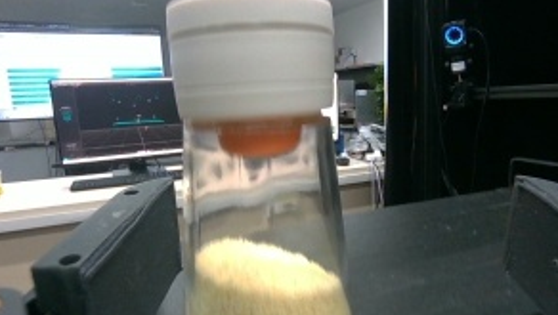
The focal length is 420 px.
In this photo, does the point at (270, 268) lie less than 20 cm from the point the shot was taken from?
Yes

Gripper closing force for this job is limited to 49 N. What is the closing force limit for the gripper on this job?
49 N

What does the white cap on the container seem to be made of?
The white cap seems to be made of plastic.

In this picture, how far from the camera is the point at (44, 218), in cm? Round it.
125

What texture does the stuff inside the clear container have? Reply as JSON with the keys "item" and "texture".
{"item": "pale yellow contents of the clear container", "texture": "grainy"}

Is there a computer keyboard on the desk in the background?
Yes, a dark keyboard sits on the desk in front of a monitor.

Distance from camera to the pale-grain jar at (258, 197): does it exceed 5.7 cm?
Yes

